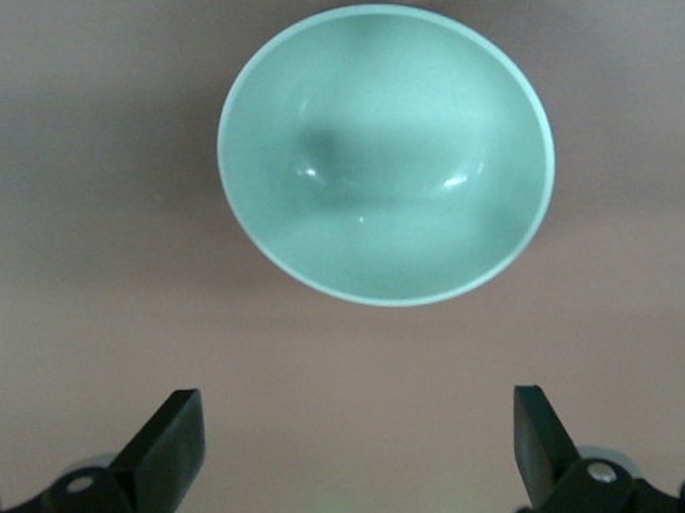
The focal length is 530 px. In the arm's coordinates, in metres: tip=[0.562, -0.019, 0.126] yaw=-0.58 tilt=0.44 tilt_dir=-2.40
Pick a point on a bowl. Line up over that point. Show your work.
Bowl: at (385, 152)
Going straight down, the gripper lands at: (397, 198)
Gap right in the picture ≈ -0.006 m
Gap up in the picture ≈ 0.022 m
Picture right, in the arm's axes = (cos(yaw), sin(yaw)) = (cos(-0.58), sin(-0.58)) = (0.836, -0.548)
Picture up, in the arm's axes = (-sin(yaw), cos(yaw)) = (0.548, 0.836)
Move = gap right × picture right + gap up × picture up = -0.006 × (0.836, -0.548) + 0.022 × (0.548, 0.836) = (0.007, 0.022) m
New position = tip + move = (0.562, -0.019) + (0.007, 0.022) = (0.569, 0.003) m
Distance to move = √(0.007² + 0.022²) = 0.023 m
Lined up already (within 0.02 m)? 0.023 ≥ 0.02, so no
